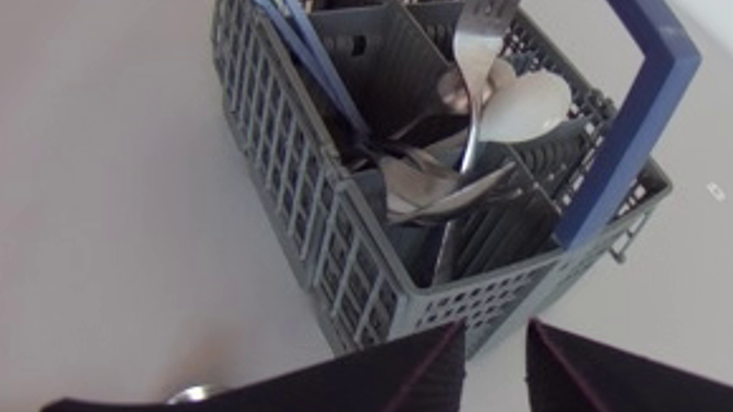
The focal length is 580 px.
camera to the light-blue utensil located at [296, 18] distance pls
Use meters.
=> 0.262 meters
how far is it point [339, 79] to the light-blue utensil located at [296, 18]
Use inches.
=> 1.7 inches
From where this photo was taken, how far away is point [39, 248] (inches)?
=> 11.3 inches
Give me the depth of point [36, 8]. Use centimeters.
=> 39.6 centimeters
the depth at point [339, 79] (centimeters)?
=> 29.2 centimeters
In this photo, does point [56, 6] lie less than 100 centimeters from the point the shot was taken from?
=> Yes
